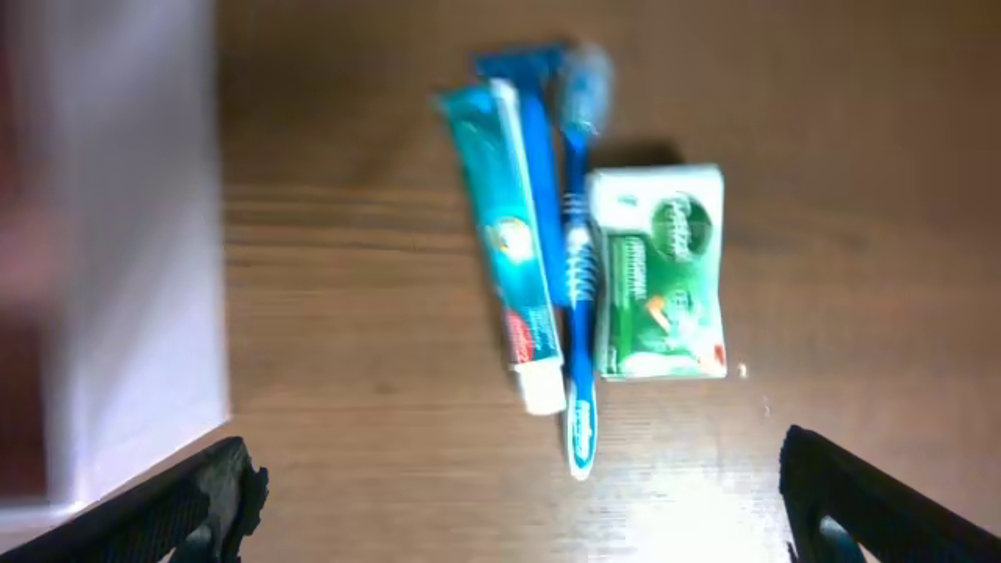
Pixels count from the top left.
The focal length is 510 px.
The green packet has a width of 4.7 cm.
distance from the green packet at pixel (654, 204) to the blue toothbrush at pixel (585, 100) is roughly 5.3 cm
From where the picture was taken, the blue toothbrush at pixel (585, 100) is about 21.7 cm away.
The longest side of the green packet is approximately 8.6 cm.
